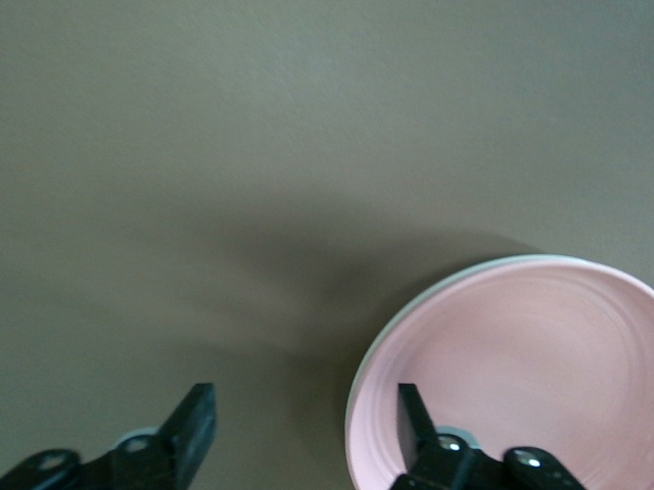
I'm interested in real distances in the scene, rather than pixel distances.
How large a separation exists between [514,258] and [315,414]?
14.8cm

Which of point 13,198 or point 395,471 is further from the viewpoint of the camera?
point 395,471

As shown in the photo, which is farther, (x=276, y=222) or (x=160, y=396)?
(x=160, y=396)

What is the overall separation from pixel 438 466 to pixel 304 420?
0.523 feet

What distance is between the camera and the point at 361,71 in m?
0.198

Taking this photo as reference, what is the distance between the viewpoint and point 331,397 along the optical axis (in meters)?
0.241

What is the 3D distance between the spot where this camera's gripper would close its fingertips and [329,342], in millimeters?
69

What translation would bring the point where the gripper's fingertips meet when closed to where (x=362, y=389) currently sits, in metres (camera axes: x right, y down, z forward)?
(0.028, 0.014, 0.051)

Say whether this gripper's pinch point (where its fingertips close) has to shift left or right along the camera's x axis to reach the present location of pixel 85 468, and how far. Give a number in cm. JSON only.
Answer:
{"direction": "left", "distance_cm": 5.7}

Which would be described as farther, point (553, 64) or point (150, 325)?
point (150, 325)

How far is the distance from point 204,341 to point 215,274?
0.042m

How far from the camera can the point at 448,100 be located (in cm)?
20.2

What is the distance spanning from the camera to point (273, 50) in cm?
19.4

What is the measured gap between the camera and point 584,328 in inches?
8.68

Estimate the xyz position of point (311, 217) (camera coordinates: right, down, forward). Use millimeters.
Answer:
(-10, -17, 214)

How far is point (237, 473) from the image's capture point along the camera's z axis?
25.2 cm

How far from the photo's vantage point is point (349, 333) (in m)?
0.231

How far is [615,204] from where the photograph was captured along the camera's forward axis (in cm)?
21.9

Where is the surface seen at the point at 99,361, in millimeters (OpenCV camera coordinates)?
(-135, 66, 229)

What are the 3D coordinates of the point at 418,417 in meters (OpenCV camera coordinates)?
(0.028, 0.054, 0.127)

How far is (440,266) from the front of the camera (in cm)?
22.4

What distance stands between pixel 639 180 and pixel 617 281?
61 millimetres

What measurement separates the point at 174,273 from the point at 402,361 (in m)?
0.136

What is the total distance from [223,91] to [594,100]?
192mm

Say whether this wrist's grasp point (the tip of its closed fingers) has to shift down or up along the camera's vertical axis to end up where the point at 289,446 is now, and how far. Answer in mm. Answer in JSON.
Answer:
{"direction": "down", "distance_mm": 62}
